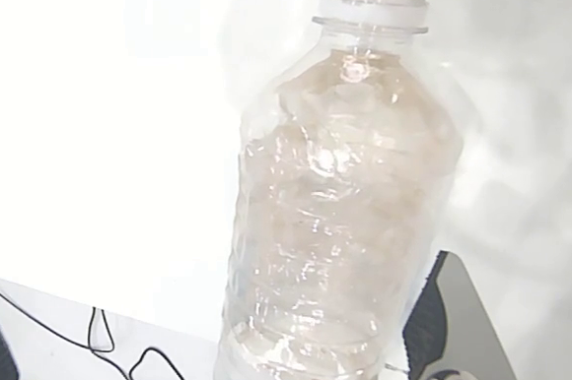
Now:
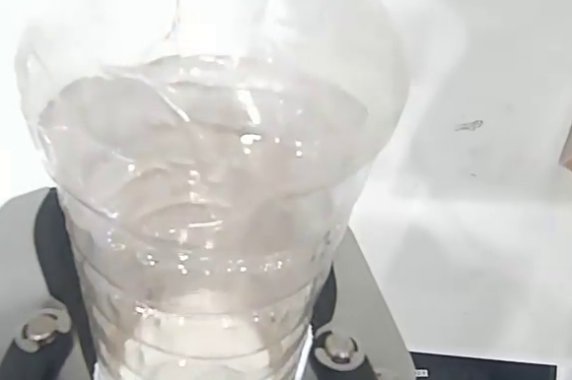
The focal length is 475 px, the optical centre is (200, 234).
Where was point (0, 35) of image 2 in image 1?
out of view
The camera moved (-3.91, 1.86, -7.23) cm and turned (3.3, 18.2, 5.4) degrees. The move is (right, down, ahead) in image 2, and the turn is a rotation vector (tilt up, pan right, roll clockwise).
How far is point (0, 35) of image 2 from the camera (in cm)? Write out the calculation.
Same point in image 1: out of view, so can't triangulate
Depth by eye ≈ 25.0 cm
